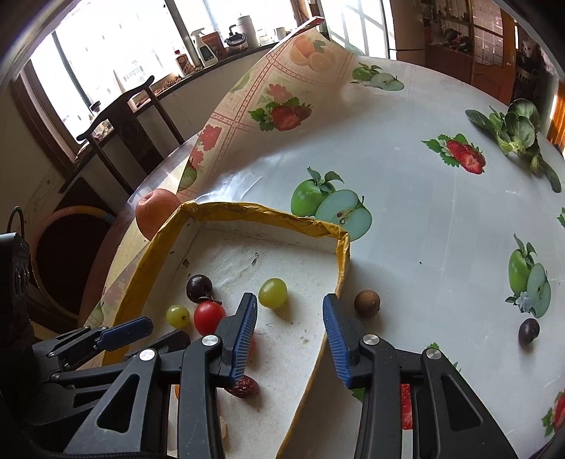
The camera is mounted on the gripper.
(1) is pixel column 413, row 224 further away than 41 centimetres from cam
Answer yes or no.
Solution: no
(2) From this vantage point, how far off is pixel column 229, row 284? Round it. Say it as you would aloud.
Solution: twenty centimetres
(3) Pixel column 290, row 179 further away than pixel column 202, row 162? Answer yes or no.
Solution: no
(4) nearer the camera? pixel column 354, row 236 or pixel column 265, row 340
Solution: pixel column 265, row 340
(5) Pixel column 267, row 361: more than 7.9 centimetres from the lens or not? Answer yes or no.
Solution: yes
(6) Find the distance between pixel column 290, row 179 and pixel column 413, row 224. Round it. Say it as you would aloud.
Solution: fourteen centimetres
